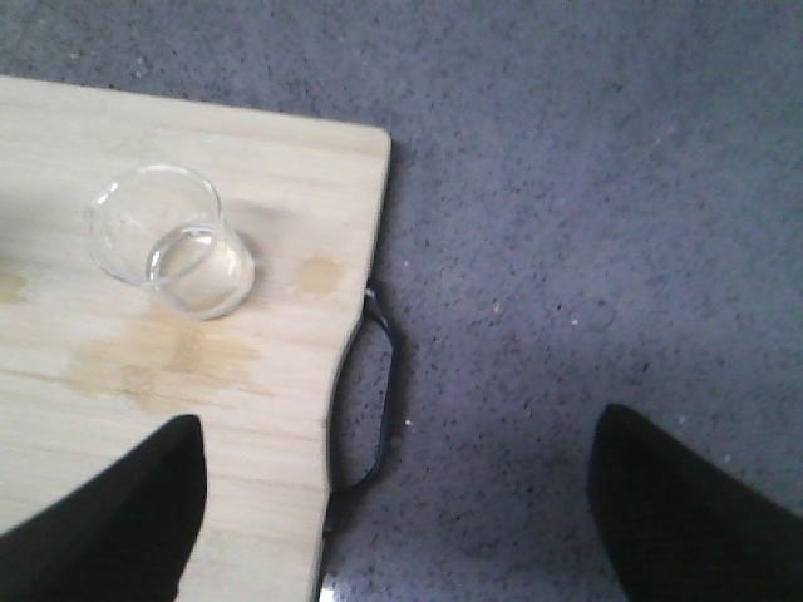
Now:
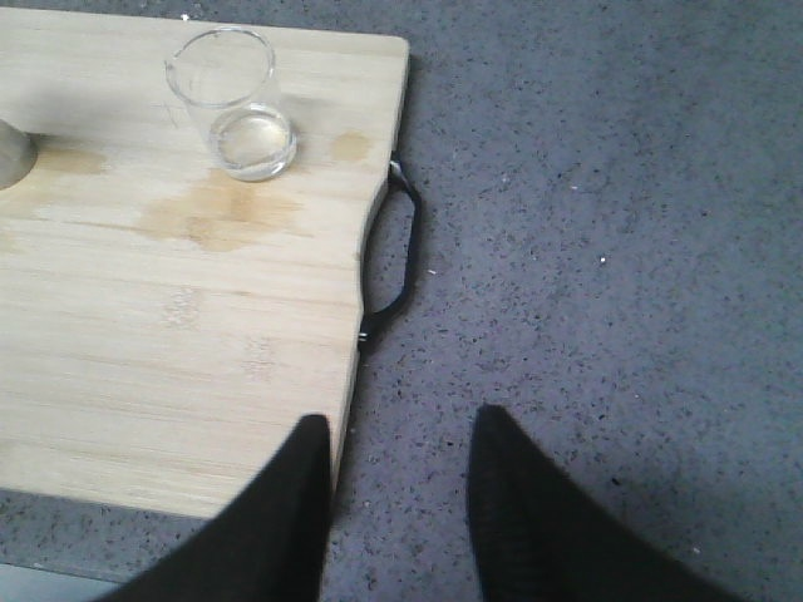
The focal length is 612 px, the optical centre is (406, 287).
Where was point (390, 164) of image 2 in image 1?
[365, 297]
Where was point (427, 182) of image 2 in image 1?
[407, 310]
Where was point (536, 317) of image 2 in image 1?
[528, 490]
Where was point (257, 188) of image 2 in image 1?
[208, 328]
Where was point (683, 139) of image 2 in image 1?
[700, 265]
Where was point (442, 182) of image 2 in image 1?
[425, 310]
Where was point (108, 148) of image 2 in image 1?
[31, 267]
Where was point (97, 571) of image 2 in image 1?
out of view
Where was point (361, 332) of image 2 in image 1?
[327, 526]
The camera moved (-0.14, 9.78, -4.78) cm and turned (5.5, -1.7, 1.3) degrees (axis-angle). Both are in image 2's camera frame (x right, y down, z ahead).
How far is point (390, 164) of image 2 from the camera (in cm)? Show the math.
Match in image 1: (365, 297)
Lens distortion: small
Corrected for the turn = (365, 297) rotated by (-5.5, 1.7, -1.3) degrees = (384, 357)
Parallax in y = 357 - 164 = 193 px
Pixels from centre = 357 - 287 = 70 px
Depth = (focal length * move down - pixels from centre * move ahead) / parallax = (612 * 9.78 - 70 * (-4.78)) / 193 = (5985.36 - (-334.6)) / 193 = 6319.96 / 193 = 32.7 cm
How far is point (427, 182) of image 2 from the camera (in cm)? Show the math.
Match in image 1: (407, 310)
Lens distortion: small
Corrected for the turn = (407, 310) rotated by (-5.5, 1.7, -1.3) degrees = (426, 369)
Parallax in y = 369 - 182 = 187 px
Pixels from centre = 369 - 287 = 82 px
Depth = (focal length * move down - pixels from centre * move ahead) / parallax = (612 * 9.78 - 82 * (-4.78)) / 187 = (5985.36 - (-391.96)) / 187 = 6377.32 / 187 = 34.1 cm
